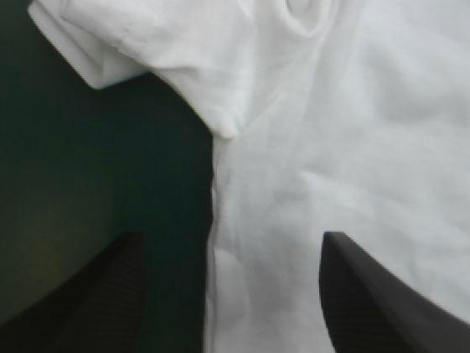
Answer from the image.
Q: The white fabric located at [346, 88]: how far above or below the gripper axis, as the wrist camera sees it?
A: Go 4.1 centimeters up.
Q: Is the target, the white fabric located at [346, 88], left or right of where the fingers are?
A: The answer is right.
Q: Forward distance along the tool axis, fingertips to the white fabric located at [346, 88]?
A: Something like 4.3 centimeters.
